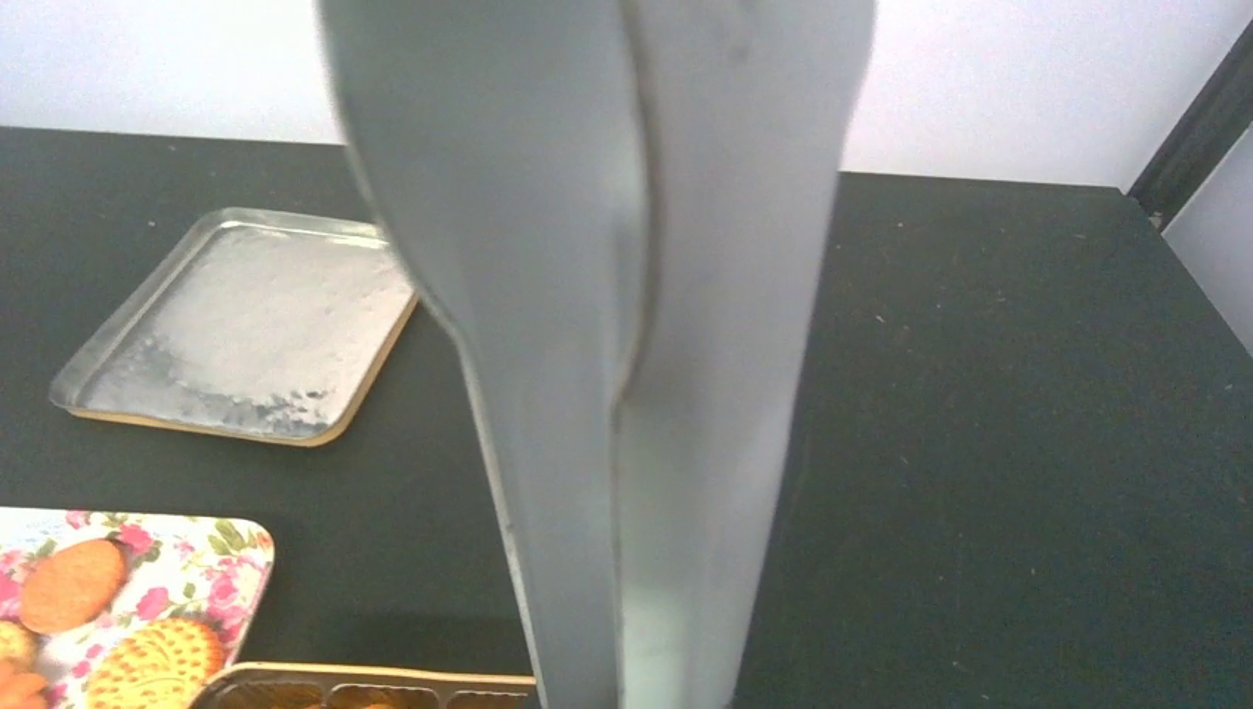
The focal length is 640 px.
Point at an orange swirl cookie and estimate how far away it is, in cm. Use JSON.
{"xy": [154, 671], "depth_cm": 26.5}
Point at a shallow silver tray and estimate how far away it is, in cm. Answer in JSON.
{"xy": [241, 350], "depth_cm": 39.6}
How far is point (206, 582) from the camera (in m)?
0.302
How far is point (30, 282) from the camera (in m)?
0.446
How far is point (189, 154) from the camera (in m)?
0.556
